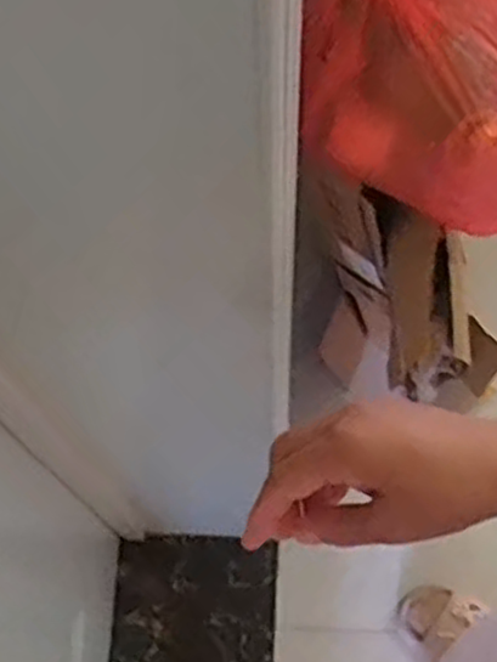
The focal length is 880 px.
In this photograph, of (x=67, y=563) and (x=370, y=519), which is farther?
(x=67, y=563)

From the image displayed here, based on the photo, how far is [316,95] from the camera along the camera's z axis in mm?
908

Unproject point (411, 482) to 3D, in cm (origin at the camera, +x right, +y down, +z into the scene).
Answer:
(7.6, 7.1, 39.9)

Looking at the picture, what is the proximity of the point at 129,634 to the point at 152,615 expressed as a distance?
1.68 inches

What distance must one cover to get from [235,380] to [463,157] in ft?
0.99

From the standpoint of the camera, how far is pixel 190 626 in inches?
50.70

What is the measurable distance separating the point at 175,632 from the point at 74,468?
455 mm

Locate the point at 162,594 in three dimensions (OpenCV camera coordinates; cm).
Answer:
(-12.9, 39.5, 129.8)

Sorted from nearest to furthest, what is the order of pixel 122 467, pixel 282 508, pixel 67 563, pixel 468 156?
1. pixel 282 508
2. pixel 468 156
3. pixel 122 467
4. pixel 67 563

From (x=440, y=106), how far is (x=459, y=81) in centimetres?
2.6

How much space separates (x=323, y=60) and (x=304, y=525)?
0.57 m

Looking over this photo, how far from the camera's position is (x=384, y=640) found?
1.26m

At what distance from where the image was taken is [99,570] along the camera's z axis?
1.29 metres

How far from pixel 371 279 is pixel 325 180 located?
207 mm

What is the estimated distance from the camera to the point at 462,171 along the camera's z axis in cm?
84.2

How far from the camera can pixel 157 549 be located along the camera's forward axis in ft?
4.31

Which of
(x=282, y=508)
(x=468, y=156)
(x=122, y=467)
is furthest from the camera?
(x=122, y=467)

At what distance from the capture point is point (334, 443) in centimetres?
40.9

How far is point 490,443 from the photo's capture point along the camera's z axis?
0.39 metres

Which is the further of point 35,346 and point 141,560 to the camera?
point 141,560

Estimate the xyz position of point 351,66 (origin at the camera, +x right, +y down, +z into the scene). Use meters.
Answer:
(0.099, -0.250, 0.854)

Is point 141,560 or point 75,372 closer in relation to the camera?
point 75,372

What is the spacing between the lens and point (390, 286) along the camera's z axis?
3.626 ft
